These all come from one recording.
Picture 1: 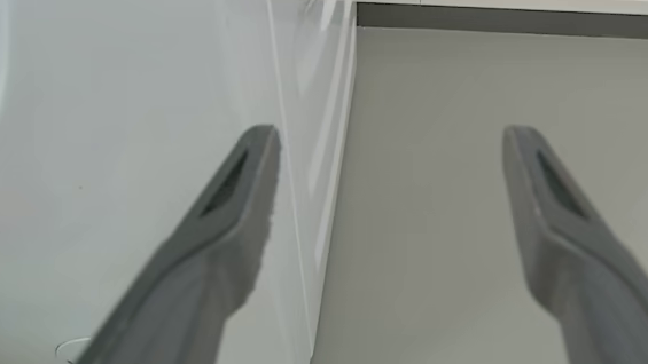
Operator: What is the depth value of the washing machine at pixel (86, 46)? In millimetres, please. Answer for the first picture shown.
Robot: 212
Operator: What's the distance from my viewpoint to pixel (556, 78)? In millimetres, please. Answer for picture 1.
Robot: 757
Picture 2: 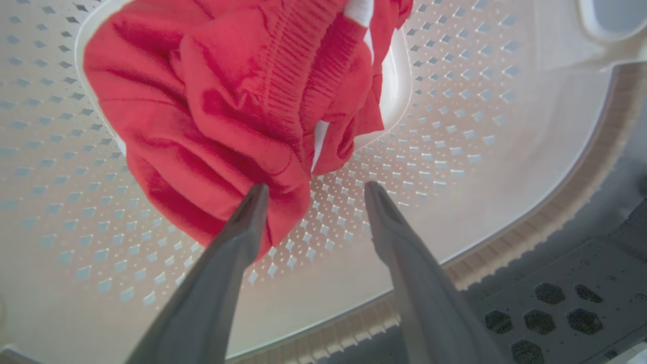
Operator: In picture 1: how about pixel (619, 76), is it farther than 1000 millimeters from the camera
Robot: No.
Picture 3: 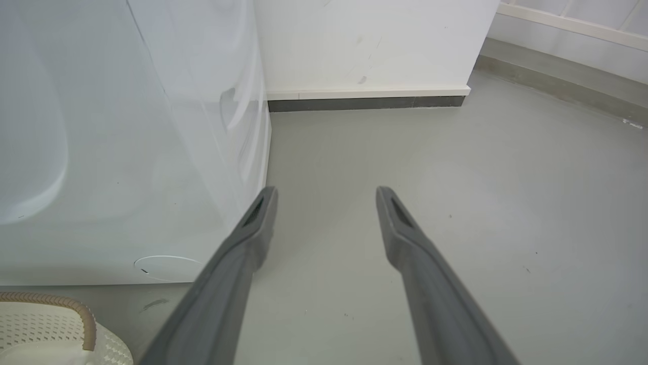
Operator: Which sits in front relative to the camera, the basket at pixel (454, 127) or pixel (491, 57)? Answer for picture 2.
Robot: pixel (491, 57)
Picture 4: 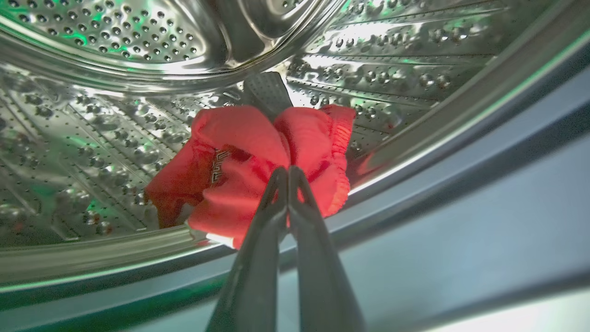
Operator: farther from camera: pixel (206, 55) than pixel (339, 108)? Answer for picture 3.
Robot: No.
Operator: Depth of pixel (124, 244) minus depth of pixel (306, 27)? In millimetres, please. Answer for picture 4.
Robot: -222
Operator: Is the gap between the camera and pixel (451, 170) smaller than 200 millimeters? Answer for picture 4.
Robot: Yes.
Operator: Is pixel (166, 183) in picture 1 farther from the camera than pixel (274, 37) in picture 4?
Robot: No.
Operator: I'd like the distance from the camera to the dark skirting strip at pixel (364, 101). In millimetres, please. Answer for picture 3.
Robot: 847
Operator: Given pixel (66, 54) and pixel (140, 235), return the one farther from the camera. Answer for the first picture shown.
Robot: pixel (140, 235)
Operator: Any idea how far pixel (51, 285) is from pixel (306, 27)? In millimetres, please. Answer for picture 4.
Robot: 400
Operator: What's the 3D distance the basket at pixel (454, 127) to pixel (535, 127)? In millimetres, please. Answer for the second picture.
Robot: 54
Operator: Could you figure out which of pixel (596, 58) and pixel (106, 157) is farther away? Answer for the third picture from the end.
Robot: pixel (106, 157)
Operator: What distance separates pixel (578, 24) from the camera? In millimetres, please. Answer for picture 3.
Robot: 974
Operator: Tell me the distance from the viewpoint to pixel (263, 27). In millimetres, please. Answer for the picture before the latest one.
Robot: 678
